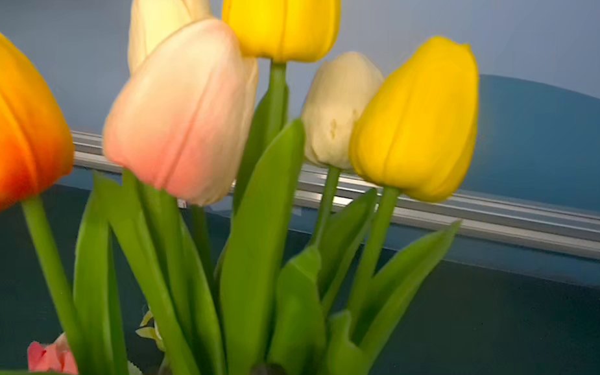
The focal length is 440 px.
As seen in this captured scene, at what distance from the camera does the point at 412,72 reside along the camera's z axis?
14.3 centimetres

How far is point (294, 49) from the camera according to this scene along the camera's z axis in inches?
5.02

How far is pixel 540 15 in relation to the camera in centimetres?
39.4

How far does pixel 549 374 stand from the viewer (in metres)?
0.455

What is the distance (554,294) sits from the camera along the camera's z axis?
536mm

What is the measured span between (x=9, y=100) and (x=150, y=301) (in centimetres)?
6.6

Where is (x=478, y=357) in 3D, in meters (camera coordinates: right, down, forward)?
(0.153, 0.141, 0.455)

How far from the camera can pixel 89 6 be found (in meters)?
0.414

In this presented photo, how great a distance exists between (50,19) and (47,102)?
419mm

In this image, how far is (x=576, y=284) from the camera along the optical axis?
0.554 metres

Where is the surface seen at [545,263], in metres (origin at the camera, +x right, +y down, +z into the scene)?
(0.249, 0.072, 0.542)

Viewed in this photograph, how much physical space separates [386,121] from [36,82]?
104 millimetres

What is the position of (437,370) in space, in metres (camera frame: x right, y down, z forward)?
(0.113, 0.148, 0.434)

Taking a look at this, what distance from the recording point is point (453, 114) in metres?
0.142

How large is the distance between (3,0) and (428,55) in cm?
48.5

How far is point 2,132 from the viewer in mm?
88
